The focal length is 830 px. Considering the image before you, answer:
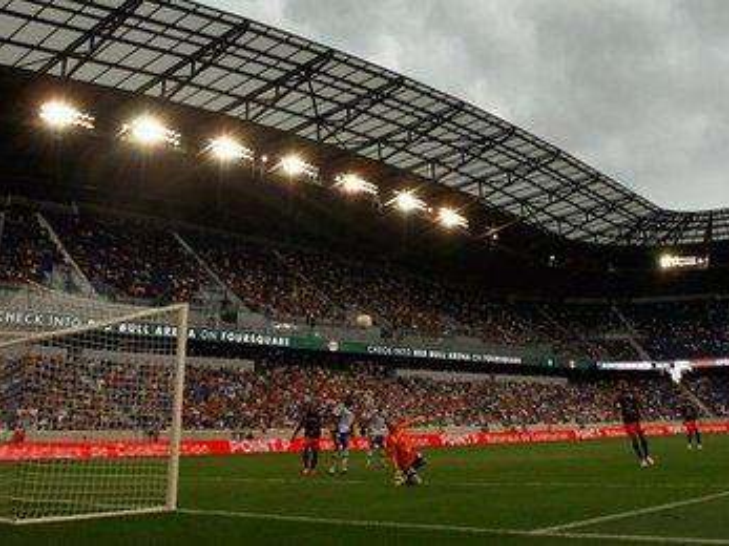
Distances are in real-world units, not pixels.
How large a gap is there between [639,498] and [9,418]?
894 inches

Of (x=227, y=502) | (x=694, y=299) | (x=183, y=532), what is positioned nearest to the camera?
(x=183, y=532)

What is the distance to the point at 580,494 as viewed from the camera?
1290 cm

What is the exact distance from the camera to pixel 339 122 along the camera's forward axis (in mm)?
39774

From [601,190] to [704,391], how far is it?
24.5 meters

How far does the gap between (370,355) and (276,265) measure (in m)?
8.78

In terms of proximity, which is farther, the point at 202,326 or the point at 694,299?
the point at 694,299

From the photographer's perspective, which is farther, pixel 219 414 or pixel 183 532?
pixel 219 414

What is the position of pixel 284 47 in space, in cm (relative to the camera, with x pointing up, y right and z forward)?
(897, -314, 3338)

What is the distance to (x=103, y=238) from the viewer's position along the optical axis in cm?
4775

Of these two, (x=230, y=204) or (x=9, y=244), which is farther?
(x=230, y=204)

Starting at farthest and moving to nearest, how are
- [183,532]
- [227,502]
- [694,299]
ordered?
[694,299] > [227,502] > [183,532]

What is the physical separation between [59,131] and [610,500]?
113ft

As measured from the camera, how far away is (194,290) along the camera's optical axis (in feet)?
154

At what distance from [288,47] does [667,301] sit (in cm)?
5208

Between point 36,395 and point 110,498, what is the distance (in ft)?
40.9

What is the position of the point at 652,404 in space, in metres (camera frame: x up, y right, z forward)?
(-10.29, 22.55, 64.10)

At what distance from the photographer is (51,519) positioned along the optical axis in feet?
36.2

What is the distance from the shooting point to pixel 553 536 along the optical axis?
826 cm

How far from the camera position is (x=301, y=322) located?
48757mm

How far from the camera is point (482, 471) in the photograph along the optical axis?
19894 millimetres

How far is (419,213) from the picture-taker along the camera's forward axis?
2069 inches

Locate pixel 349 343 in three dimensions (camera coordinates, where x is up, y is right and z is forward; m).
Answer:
(-4.21, -0.85, 50.09)
